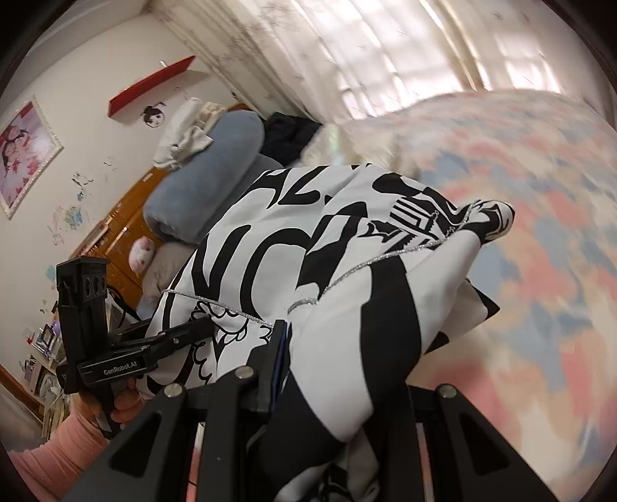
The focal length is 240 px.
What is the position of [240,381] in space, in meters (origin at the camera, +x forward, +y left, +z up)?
(0.073, 0.024, -0.041)

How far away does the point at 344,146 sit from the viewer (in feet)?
1.546

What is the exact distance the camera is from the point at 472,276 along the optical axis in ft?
1.014

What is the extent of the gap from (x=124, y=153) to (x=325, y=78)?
1292 millimetres

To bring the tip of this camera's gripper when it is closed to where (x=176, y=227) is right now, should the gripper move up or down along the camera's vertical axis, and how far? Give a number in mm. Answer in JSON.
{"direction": "up", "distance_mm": 174}

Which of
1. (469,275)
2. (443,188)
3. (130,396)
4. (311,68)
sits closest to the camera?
(130,396)

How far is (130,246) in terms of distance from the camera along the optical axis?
0.987 metres

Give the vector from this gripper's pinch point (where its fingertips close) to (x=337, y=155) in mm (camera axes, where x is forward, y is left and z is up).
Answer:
(341, -60, 275)

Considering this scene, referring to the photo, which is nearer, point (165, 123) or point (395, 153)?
point (395, 153)

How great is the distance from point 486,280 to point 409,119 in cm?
84.4

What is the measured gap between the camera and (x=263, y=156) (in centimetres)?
107.2

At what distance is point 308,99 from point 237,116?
1.927ft

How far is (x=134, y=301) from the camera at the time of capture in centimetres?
100.9

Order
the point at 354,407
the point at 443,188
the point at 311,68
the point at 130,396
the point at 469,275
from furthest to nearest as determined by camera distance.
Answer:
the point at 311,68 → the point at 443,188 → the point at 469,275 → the point at 130,396 → the point at 354,407

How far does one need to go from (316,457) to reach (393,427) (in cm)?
2.4

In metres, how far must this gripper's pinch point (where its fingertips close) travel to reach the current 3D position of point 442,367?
0.237

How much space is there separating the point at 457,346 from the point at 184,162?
3.392 ft

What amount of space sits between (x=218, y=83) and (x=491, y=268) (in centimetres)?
200.9

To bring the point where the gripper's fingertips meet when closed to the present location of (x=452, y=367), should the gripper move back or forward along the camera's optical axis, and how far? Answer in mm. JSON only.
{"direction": "forward", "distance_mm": 117}

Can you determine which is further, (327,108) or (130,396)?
(327,108)

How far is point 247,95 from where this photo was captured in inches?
52.12

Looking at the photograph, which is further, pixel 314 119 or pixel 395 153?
pixel 314 119

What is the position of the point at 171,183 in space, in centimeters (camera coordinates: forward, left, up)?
(77.0, 54.0, 32.1)

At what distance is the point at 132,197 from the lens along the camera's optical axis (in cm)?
100.3

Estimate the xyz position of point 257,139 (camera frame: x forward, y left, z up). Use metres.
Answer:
(0.920, 0.230, 0.554)

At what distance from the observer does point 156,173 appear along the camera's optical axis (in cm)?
107.5

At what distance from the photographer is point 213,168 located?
2.619 ft
